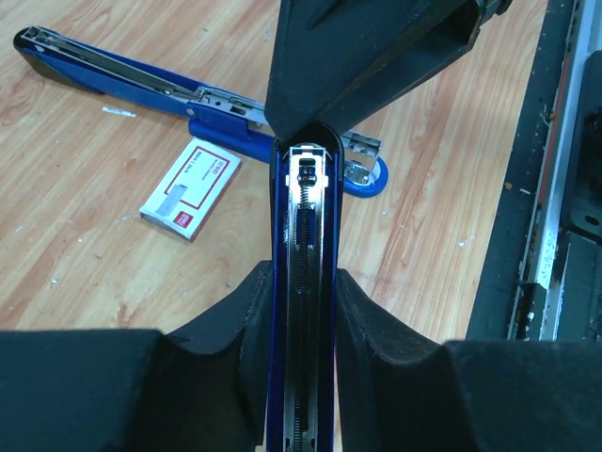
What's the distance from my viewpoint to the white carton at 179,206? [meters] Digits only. 0.243
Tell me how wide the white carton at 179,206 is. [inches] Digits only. 1.6
